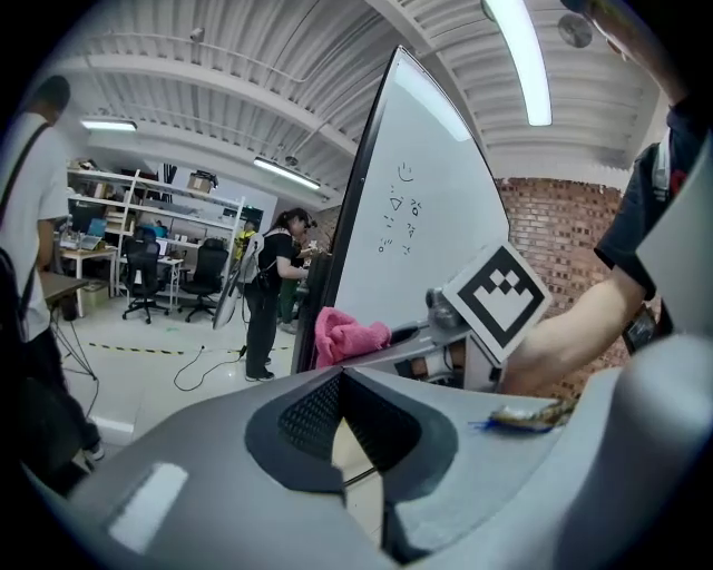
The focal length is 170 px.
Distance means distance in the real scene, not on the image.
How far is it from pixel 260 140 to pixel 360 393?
324.5 centimetres

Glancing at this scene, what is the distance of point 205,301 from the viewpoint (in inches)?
74.59

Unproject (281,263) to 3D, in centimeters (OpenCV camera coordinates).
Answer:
(-53.7, -14.5, 110.2)

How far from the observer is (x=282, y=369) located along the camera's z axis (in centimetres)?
147.8

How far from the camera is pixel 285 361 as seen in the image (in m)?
1.615

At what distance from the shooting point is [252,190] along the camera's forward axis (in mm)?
2806

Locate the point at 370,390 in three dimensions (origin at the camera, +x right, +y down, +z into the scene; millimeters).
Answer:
(6, 53, 76)

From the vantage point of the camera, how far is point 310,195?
3.276 m

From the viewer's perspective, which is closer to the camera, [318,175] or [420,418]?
[420,418]

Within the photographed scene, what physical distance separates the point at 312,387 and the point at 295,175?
2851mm

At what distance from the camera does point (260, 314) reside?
44.26 inches

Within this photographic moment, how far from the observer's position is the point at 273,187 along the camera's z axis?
9.143ft

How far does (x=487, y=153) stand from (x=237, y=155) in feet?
11.572

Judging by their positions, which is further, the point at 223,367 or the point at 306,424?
the point at 223,367

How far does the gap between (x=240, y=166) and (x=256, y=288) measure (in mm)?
2804

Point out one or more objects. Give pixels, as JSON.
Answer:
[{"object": "cloth", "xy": [347, 333]}]

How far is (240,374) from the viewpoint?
3.843 ft

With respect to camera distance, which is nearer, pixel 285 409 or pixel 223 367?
pixel 285 409
